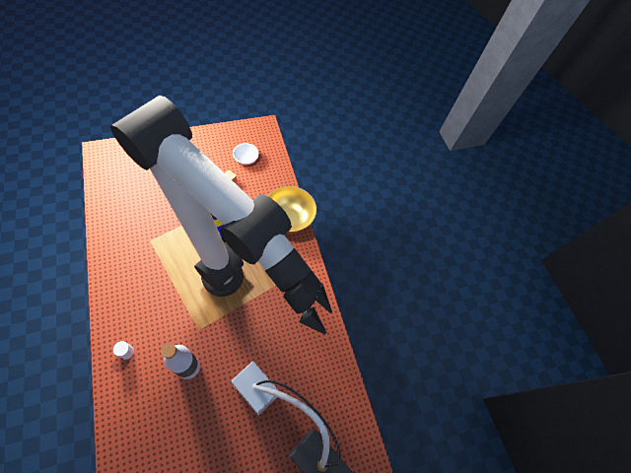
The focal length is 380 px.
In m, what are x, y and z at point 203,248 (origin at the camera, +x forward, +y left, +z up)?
(0.925, 0.269, -0.030)

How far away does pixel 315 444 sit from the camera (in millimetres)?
861

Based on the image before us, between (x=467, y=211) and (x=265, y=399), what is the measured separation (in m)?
1.71

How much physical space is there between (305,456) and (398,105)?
222.6 centimetres

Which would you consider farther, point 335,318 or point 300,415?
point 335,318

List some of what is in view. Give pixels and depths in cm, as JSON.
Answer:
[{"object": "bottle", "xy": [180, 361], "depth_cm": 86.6}, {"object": "cylinder", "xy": [123, 350], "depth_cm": 97.5}, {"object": "bowl", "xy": [296, 206], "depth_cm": 127.3}]

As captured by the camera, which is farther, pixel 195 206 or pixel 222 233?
pixel 195 206

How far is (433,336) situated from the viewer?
1.83m

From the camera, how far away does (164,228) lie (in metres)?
1.20

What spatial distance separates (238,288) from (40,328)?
1.14 m

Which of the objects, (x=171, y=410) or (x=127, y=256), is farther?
(x=127, y=256)

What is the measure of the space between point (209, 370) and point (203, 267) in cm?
27.4

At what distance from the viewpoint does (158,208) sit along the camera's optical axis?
1225 millimetres

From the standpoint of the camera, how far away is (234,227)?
67.0cm

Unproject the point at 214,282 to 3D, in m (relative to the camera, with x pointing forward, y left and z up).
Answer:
(1.006, 0.264, -0.120)

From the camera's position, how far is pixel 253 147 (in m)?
1.34

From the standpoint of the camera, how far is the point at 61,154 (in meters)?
2.09

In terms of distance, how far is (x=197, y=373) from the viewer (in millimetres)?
1012
